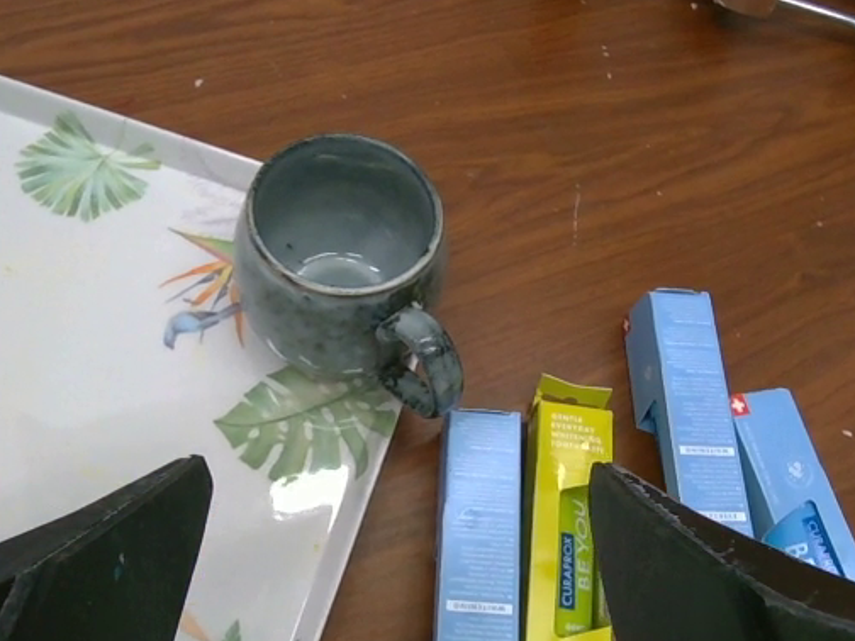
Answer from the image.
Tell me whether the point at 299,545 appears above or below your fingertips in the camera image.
below
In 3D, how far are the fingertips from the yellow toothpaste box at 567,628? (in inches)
~6.4 inches
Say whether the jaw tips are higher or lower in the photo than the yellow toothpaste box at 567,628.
higher
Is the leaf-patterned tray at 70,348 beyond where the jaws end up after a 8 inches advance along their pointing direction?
no
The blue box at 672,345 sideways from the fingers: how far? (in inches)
right 5.0 inches
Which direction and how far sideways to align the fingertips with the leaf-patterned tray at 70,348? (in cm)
left 16.6 centimeters
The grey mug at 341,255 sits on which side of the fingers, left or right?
left
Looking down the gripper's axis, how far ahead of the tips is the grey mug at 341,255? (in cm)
~19.5 centimeters
